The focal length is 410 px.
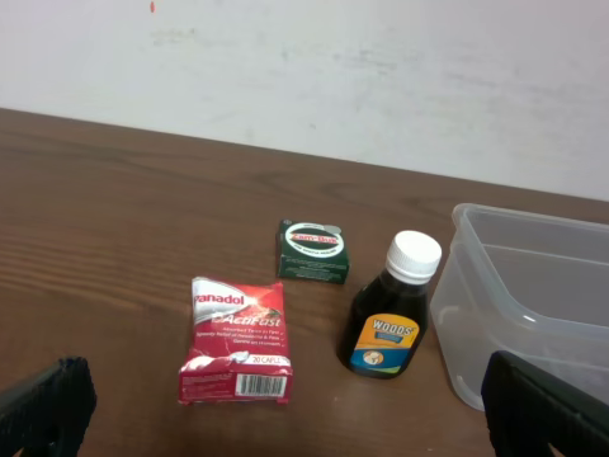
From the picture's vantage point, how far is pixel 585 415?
68 millimetres

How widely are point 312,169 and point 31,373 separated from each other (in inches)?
16.37

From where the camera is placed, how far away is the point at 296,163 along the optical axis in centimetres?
58.7

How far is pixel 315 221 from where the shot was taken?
0.467 metres

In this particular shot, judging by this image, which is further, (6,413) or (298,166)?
(298,166)

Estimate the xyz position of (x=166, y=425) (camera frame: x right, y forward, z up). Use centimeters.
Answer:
(-8.3, 24.3, -11.9)

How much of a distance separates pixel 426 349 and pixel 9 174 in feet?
1.543

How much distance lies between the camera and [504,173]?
630 mm

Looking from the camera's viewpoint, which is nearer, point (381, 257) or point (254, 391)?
point (254, 391)

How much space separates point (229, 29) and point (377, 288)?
410 mm

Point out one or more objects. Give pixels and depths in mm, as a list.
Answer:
- red box (237, 342): 257 mm
- pale wall (378, 64): 540 mm
- small green box (312, 249): 375 mm
- white cap (415, 255): 243 mm

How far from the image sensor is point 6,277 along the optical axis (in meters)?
0.316

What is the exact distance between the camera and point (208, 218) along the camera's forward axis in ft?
1.423

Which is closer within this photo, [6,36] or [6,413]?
[6,413]

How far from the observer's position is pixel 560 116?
580mm

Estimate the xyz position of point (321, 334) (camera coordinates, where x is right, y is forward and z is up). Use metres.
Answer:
(0.013, 0.327, -0.084)

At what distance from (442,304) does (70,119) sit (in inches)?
22.24

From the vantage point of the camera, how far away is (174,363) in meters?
0.280
